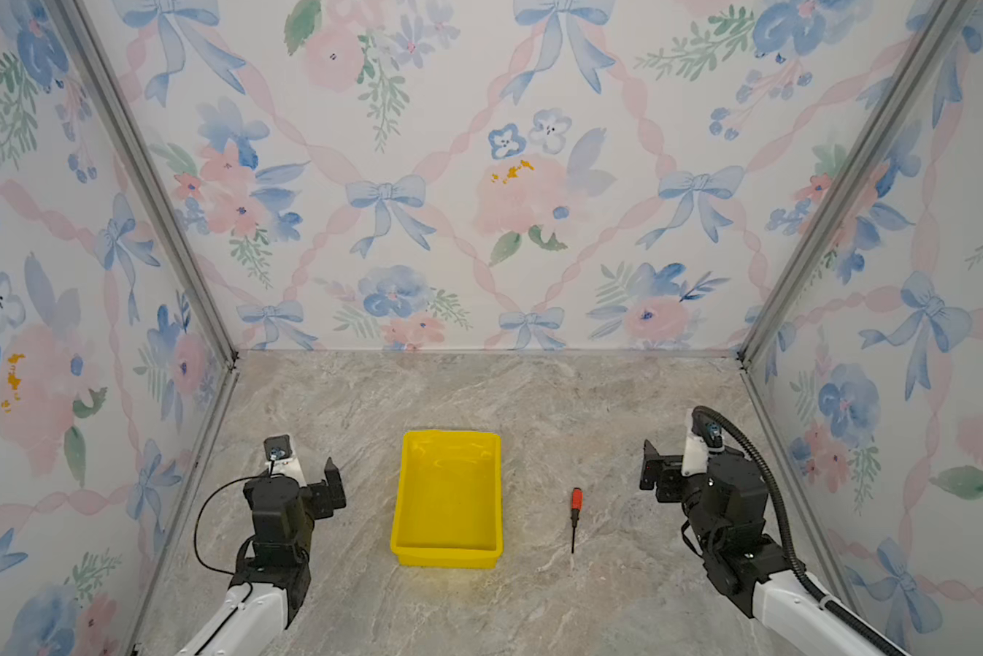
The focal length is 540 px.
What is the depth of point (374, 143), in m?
0.908
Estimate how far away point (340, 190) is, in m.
0.965
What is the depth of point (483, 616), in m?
0.868
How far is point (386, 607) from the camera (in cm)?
87.5
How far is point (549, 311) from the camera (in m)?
1.178
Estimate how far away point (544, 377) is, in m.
1.185
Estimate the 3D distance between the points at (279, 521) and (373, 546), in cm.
31.9
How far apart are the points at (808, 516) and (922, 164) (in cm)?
59.6
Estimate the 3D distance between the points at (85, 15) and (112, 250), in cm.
31.2
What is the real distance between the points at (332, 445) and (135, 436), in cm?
33.5
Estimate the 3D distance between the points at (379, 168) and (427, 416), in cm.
47.2
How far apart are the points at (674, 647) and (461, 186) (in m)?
0.835
